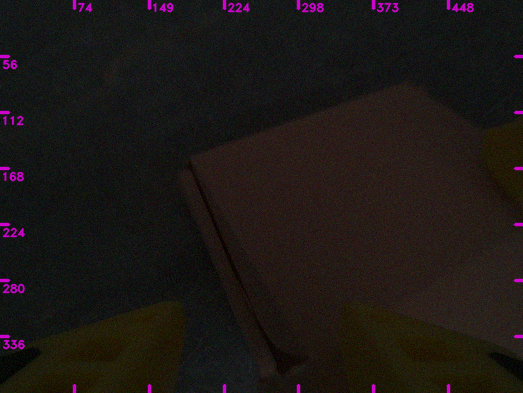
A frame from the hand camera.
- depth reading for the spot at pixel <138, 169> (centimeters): 19
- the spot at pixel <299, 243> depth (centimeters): 13
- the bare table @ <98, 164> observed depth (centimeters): 18
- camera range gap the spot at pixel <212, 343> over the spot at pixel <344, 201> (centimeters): 3
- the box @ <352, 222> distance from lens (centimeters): 13
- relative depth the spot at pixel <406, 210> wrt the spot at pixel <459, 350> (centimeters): 7
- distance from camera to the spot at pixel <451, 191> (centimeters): 14
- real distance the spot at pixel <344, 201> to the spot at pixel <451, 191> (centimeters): 5
